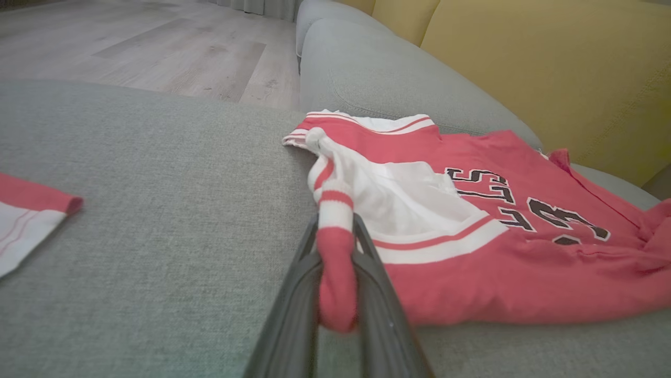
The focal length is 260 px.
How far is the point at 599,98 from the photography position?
54.4 centimetres

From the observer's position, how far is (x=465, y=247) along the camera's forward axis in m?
0.150

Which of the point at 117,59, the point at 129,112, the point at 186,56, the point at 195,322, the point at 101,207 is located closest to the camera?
the point at 195,322

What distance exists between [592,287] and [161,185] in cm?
28.2

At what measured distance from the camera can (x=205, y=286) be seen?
0.119m

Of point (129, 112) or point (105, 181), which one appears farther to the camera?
point (129, 112)

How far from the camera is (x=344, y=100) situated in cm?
50.3

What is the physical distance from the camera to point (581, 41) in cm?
59.0

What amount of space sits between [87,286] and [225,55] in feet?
5.831

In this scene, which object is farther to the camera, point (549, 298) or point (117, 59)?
point (117, 59)

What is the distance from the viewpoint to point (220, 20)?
7.153ft

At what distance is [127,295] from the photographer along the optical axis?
0.108m

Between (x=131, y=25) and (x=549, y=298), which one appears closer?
(x=549, y=298)

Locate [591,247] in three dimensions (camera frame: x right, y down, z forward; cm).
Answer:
(20.0, 3.7, 19.2)

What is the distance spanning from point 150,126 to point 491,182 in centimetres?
30.4

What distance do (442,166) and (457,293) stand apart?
0.495ft

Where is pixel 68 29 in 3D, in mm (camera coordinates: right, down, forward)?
(-1481, -955, 1308)

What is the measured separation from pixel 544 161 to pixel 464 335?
0.919ft

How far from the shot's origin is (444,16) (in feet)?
3.909

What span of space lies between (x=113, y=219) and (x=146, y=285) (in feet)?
0.158

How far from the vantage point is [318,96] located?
1.937 ft

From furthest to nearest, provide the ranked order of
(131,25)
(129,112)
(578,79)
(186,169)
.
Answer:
(131,25) → (578,79) → (129,112) → (186,169)

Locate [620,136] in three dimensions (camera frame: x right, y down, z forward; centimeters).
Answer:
(63.4, -14.3, 53.5)
